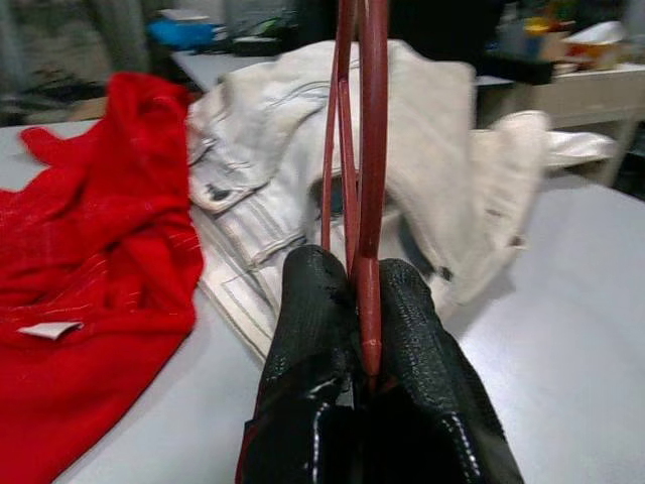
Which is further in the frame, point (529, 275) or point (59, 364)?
point (529, 275)

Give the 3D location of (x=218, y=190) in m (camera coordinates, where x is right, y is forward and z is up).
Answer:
(-0.083, 0.339, 0.041)

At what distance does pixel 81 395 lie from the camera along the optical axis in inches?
7.81

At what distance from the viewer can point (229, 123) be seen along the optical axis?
0.374 metres

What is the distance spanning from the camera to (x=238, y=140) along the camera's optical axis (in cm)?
36.7

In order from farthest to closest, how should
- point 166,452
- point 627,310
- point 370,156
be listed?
point 627,310, point 166,452, point 370,156

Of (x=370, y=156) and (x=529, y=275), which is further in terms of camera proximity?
(x=529, y=275)

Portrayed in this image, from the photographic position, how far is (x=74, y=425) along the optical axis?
19.1 cm

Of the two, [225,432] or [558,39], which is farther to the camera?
[558,39]

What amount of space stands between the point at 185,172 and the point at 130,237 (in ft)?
0.246

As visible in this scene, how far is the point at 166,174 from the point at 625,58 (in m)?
1.240

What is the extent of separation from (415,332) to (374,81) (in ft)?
0.128

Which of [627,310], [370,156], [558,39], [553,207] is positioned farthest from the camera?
[558,39]

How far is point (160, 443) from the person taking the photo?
0.624ft

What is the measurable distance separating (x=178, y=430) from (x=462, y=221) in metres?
0.192

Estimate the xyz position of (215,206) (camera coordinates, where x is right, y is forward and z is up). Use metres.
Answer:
(-0.081, 0.324, 0.026)

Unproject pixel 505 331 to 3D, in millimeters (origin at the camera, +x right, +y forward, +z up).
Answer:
(115, 254, -56)

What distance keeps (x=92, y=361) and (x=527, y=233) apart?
33.6 cm

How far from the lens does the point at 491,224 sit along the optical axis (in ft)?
0.955

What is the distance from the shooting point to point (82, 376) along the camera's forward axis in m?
0.203

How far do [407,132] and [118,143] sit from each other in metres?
0.238

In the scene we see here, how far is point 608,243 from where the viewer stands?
34.6 centimetres

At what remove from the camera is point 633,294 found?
0.943 ft
